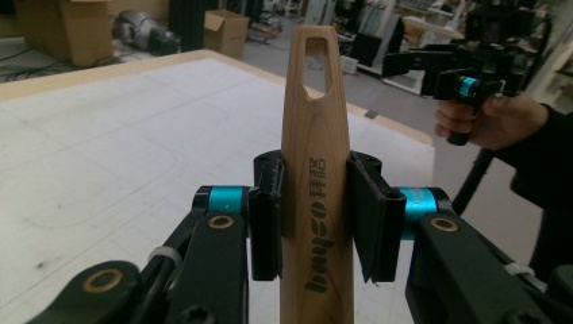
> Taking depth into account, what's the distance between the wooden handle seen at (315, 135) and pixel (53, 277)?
Around 21.9 centimeters, point to point.
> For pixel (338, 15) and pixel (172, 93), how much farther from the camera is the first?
Approximately 331.6 centimeters.
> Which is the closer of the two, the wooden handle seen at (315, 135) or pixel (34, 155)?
The wooden handle seen at (315, 135) is closest.
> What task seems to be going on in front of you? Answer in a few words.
Gripping a wooden utensil
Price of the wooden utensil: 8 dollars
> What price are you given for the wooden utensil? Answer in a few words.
8 dollars
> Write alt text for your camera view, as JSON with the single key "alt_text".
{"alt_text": "A black gripper with teal parts holds a wooden utensil handle above a white table, with a person's hand holding another device in the background."}
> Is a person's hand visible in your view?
Yes, a person's hand is visible on the right side.
